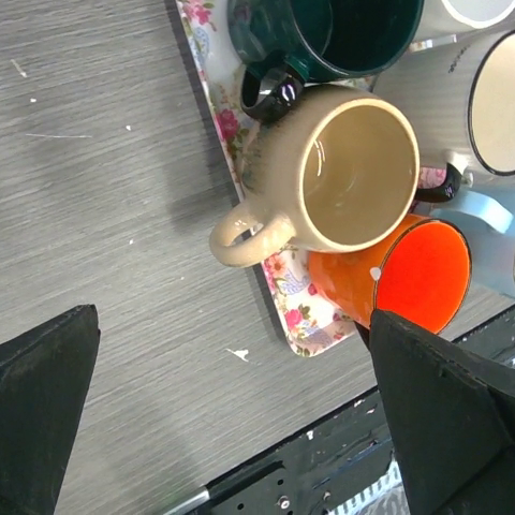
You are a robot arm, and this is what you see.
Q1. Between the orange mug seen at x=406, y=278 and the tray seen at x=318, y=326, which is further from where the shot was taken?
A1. tray

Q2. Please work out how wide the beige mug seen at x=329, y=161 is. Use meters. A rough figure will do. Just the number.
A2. 0.11

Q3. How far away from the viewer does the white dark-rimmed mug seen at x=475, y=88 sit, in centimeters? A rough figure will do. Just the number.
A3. 27

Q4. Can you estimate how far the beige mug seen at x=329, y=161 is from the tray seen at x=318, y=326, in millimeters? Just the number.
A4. 142

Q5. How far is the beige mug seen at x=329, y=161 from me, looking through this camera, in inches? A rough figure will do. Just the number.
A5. 13

